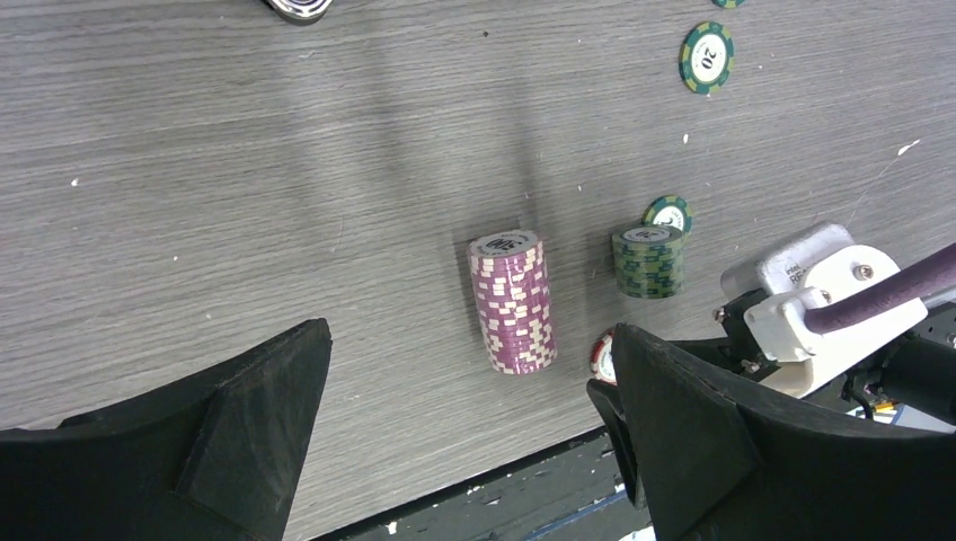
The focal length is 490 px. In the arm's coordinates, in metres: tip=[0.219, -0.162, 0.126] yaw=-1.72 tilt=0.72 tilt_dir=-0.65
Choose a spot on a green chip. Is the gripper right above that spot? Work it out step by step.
Green chip: pixel (708, 44)
Going straight down, the gripper lands at: (385, 255)
Offset right in the image ≈ 0.195 m
Offset up in the image ≈ 0.114 m
Image right, in the arm's axes = (cos(yaw), sin(yaw)) = (cos(-1.72), sin(-1.72)) = (-0.149, -0.989)
Image up, in the arm's axes = (-sin(yaw), cos(yaw)) = (0.989, -0.149)
Move = offset right × image right + offset up × image up = 0.195 × (-0.149, -0.989) + 0.114 × (0.989, -0.149) = (0.084, -0.210) m
Goal = tip + move = (0.219, -0.162) + (0.084, -0.210) = (0.303, -0.372) m
Distance to move = √(0.084² + (-0.210)²) = 0.226 m
Lined up (within 0.02 m)? 0.226 ≥ 0.02, so no
